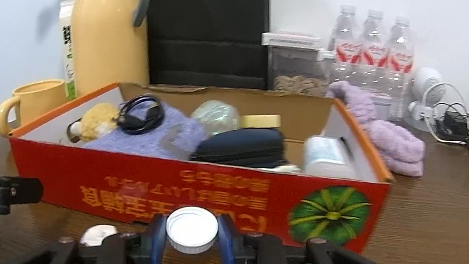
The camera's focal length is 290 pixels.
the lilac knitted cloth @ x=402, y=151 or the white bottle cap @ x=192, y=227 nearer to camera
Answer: white bottle cap
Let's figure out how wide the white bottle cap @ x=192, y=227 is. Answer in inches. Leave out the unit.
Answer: 0.8
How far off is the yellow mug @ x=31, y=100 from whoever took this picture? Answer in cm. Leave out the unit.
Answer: 40.1
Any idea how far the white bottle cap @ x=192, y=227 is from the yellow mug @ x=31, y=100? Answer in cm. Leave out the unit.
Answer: 39.3
